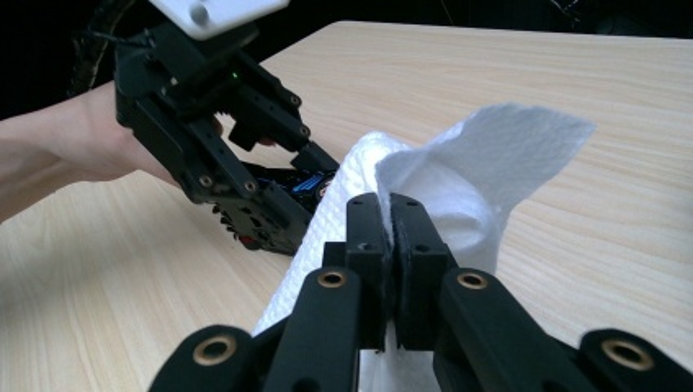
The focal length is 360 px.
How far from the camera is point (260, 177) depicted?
0.221 meters

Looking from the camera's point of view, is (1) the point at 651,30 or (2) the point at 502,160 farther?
(1) the point at 651,30

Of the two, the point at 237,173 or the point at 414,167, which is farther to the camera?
the point at 237,173

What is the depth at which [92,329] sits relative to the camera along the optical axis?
24.9 centimetres

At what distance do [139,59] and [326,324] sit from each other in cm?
17.5

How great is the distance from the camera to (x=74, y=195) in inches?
16.18

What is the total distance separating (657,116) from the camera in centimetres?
25.7

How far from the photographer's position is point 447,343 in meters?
0.067

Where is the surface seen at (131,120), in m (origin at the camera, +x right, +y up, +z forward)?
(-0.107, 0.038, 0.176)

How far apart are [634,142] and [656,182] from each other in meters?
0.040

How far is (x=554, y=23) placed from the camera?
146.2 centimetres

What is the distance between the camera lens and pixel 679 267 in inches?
6.95

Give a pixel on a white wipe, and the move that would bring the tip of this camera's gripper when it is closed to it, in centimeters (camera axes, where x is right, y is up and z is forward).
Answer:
[458,182], offset (3.2, 1.2, 1.7)

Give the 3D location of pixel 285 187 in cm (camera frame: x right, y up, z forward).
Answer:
(-3.6, 0.5, 21.1)

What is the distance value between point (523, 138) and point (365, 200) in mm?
63

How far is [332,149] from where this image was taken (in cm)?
33.8

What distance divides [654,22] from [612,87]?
1473 millimetres

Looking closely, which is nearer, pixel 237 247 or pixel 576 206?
pixel 576 206
